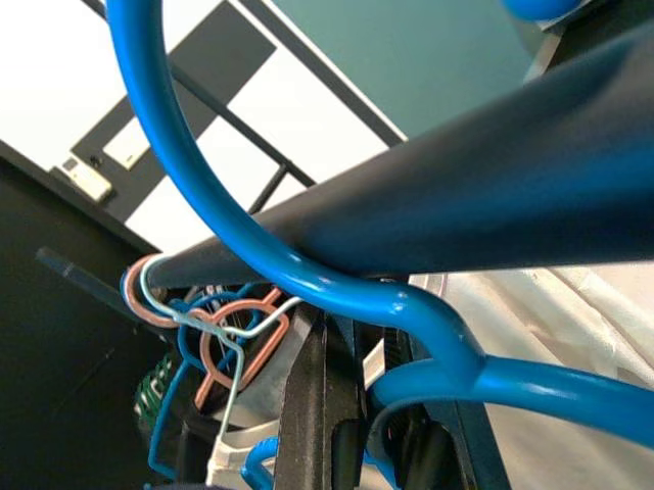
whats closer to the camera the point at (x=104, y=144) or the point at (x=430, y=263)
Answer in a sentence. Of the point at (x=104, y=144) and the point at (x=430, y=263), the shallower in depth is the point at (x=430, y=263).
Order the point at (x=511, y=160) and the point at (x=95, y=157) by distance to the camera: which is closest? Answer in a sentence. The point at (x=511, y=160) and the point at (x=95, y=157) differ in depth, and the closer of them is the point at (x=511, y=160).
Using depth, how far is the point at (x=104, y=144) from the point at (x=306, y=354)? Answer in a sentence. Going straight from the point at (x=104, y=144) to the point at (x=306, y=354) covers 116.2 centimeters.
Tell me the distance from the camera to the point at (x=507, y=173). Tell me briefly. The point at (x=507, y=173) sits 6.3 centimeters from the camera.
